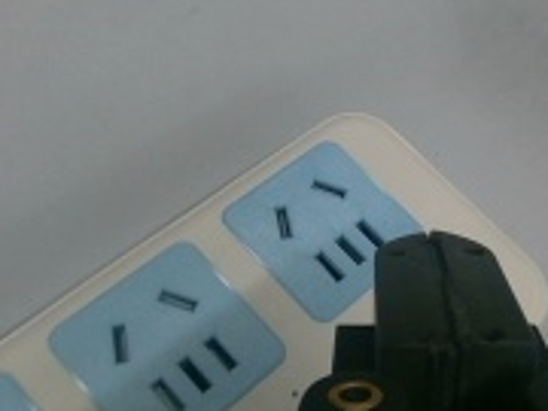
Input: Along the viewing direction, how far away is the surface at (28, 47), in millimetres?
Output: about 205 millimetres
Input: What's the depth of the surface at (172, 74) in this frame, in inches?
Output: about 8.0 inches
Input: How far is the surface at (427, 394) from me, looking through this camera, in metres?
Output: about 0.076 metres
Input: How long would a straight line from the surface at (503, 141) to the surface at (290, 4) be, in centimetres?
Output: about 8.2 centimetres
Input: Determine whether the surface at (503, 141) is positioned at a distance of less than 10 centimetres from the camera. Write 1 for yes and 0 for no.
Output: 0
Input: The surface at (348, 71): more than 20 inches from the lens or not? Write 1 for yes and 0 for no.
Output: 0
